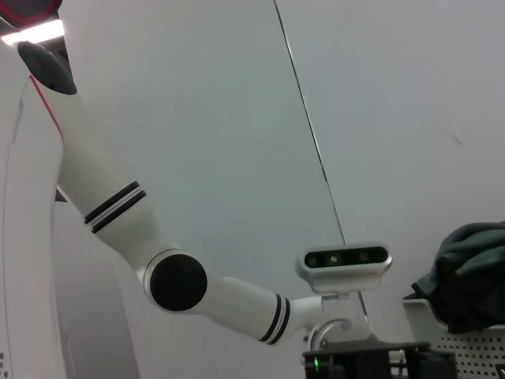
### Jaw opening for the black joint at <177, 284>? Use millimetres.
Approximately 56 mm

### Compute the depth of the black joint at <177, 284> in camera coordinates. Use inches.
Approximately 19.0 in

